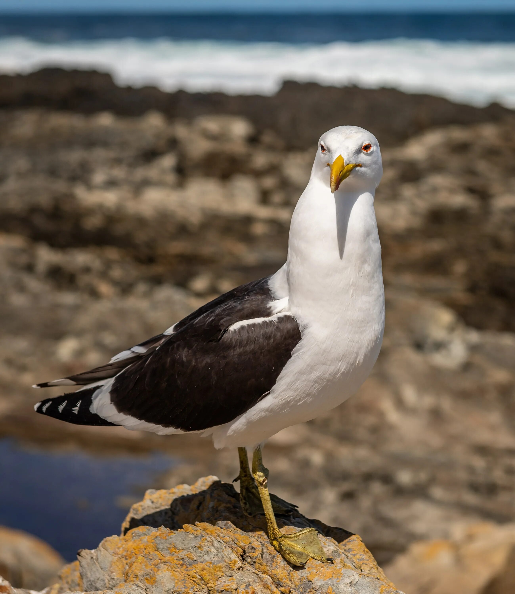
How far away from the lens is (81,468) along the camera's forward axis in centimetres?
839

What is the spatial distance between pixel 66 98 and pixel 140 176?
26.9ft

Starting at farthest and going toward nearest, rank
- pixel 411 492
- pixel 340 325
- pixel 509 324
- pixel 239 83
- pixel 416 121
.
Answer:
1. pixel 239 83
2. pixel 416 121
3. pixel 509 324
4. pixel 411 492
5. pixel 340 325

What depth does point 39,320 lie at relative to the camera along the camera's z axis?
39.0 ft

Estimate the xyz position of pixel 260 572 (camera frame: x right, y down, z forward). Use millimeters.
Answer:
(14, 1502, 3678)

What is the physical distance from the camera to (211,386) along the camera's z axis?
12.2 feet

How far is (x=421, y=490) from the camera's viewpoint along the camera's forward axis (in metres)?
8.09

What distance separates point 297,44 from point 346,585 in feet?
190

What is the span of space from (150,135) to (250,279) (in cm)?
864

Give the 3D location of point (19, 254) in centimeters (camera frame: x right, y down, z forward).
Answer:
(-502, -90, 1423)

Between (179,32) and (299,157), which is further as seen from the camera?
(179,32)

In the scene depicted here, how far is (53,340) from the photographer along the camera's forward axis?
11.3 meters

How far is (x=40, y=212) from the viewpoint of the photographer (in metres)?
16.2

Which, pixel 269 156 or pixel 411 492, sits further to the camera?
pixel 269 156

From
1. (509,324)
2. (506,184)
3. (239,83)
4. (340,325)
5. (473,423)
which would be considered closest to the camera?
(340,325)

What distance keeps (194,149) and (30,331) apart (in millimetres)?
9361

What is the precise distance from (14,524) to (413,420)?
5.36 metres

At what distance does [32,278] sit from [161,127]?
9.40 m

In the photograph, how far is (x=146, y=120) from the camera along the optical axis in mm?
21812

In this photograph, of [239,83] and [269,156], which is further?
[239,83]

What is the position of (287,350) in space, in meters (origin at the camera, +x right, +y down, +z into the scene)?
(0.16, 0.28, 3.56)

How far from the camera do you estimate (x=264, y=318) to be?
370 cm

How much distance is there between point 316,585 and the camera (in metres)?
3.66
